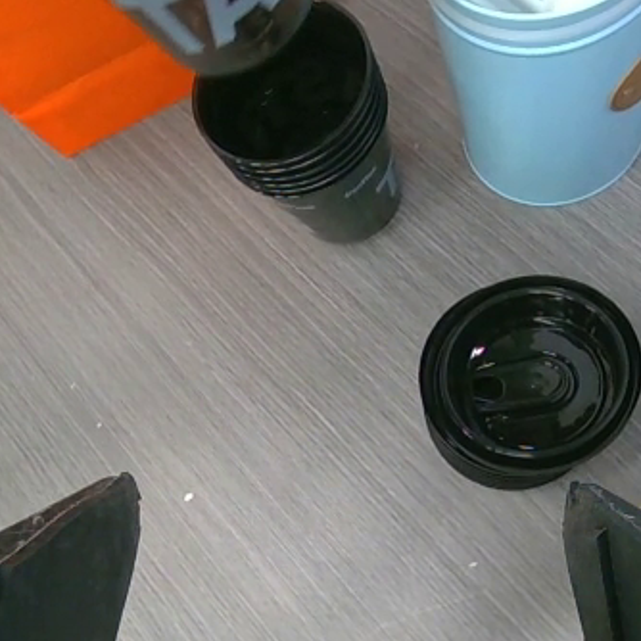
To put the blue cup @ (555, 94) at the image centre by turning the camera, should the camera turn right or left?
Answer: Right.
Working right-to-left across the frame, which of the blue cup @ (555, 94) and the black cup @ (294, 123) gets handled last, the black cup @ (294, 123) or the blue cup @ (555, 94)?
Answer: The black cup.
